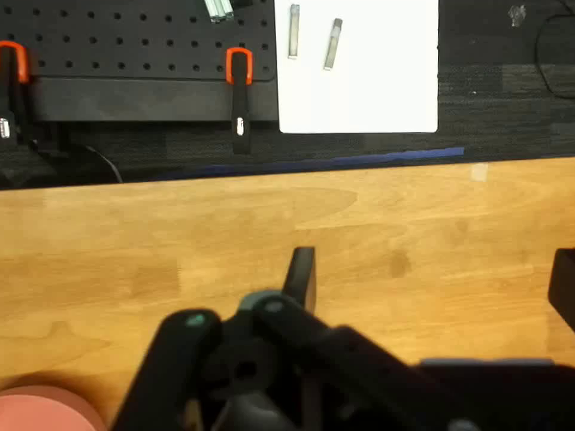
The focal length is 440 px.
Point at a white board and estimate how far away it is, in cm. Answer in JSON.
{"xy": [359, 83], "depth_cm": 63.5}
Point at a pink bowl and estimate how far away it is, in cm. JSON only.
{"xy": [31, 413], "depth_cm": 51.2}
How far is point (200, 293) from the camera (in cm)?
54.4
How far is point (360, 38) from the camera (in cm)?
62.7
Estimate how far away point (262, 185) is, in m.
0.544
